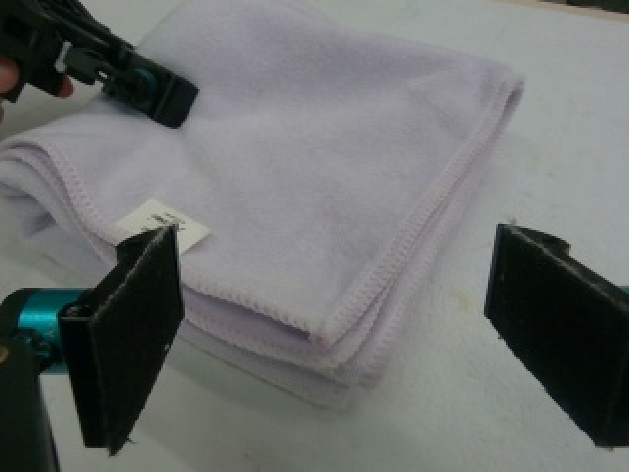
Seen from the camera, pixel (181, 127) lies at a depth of 20.8 centimetres.
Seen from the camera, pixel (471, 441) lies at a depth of 13.6 centimetres.
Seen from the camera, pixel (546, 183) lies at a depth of 21.7 centimetres.
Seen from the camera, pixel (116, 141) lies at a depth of 18.5 centimetres.
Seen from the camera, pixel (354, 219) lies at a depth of 17.3 centimetres.
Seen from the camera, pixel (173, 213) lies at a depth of 17.1 centimetres.
